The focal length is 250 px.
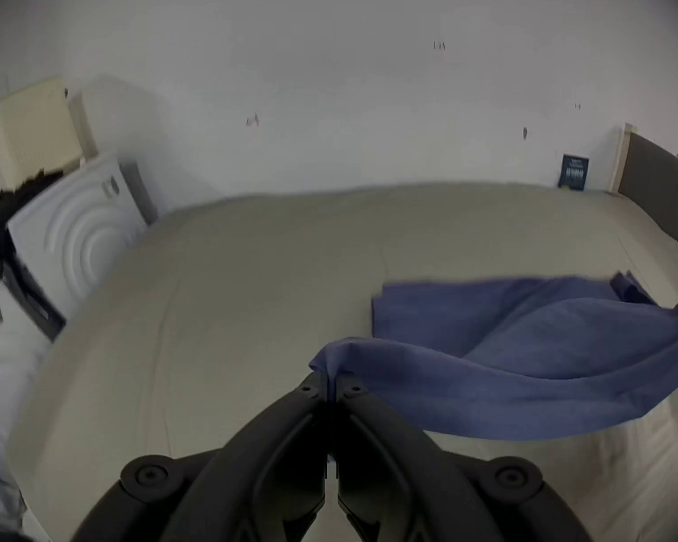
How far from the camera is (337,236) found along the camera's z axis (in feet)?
1.67

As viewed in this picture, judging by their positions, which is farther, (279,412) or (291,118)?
(291,118)

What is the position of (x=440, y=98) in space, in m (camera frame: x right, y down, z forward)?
(0.346, -0.581, 0.685)

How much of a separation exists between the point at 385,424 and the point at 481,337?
0.29 metres

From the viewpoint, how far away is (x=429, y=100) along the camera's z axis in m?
0.69

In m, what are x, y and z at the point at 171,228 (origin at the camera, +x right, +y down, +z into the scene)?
(-0.476, -0.117, 0.612)

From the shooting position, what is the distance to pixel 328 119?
2.528 feet

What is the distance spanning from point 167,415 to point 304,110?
90.3cm

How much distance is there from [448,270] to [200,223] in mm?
611

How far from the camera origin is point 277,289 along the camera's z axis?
1.342ft

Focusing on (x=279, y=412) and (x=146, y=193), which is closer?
(x=279, y=412)

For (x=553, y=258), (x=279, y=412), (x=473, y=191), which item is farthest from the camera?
(x=473, y=191)

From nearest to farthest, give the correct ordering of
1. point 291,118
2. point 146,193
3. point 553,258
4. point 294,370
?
point 294,370 → point 553,258 → point 291,118 → point 146,193

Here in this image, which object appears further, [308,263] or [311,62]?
[311,62]

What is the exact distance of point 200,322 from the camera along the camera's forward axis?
36.6 centimetres

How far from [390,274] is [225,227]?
16.31 inches

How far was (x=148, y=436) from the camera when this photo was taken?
8.91 inches

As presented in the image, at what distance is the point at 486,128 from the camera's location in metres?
0.73

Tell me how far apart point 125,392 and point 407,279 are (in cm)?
49.1

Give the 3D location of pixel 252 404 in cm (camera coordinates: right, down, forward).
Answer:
(-10.4, 16.2, 26.9)

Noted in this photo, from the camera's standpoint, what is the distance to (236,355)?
321 mm

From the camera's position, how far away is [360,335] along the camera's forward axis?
0.33 m

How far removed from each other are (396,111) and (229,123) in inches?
23.81
